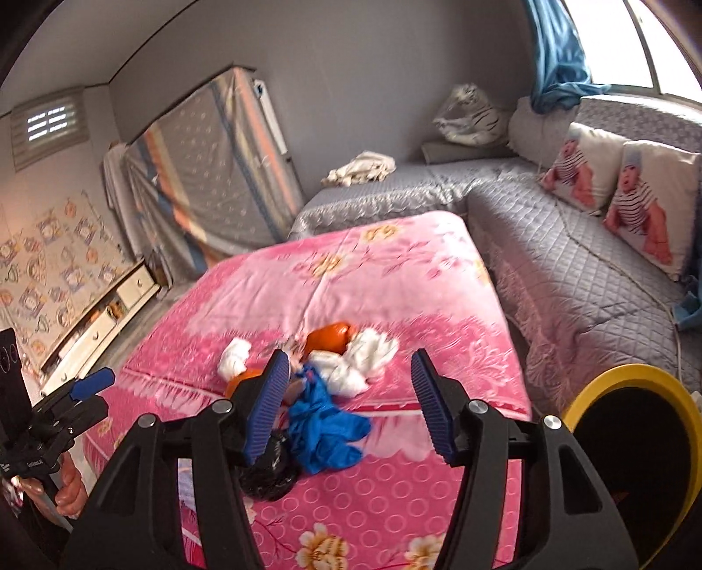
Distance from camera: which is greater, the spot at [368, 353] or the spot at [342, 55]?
The spot at [342, 55]
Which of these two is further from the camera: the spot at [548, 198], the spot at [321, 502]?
The spot at [548, 198]
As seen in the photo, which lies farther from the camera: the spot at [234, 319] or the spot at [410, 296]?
The spot at [234, 319]
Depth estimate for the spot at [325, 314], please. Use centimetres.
About 39.8 centimeters
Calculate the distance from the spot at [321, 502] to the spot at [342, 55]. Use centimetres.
About 250.7 centimeters
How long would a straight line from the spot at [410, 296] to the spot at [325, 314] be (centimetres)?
About 12.6 centimeters
